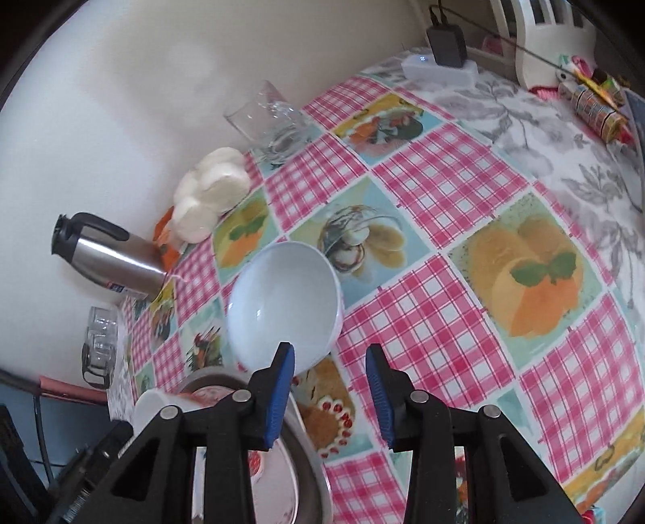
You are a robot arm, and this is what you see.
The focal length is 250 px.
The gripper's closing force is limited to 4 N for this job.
1. From where this photo was taken, how far away is the white bowl near (282, 306) (centimeters)? Answer in a sentence.
It's 22.3 cm away.
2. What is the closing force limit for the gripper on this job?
The closing force limit is 4 N.
3. Along the viewing direction, how far away is pixel (511, 127) (centimeters)? Answer in a sentence.
Pixel (511, 127) sits about 18.1 cm away.
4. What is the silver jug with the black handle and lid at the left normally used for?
Holding and pouring hot drinks
5. Where along the depth axis is pixel (290, 234), counting from the camera (centimeters)? Tell me briefly.
Maybe 28.2 cm.
6. If you measured straight from the white bowl near (282, 306) to pixel (290, 234) with a ruler, what would you get (centimeters)? Tell me briefly.
9.8 cm
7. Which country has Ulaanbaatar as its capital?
Ulaanbaatar is the capital of Mongolia.
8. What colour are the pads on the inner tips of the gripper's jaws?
The pads on the jaw tips are blue.
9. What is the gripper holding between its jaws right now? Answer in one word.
Nothing
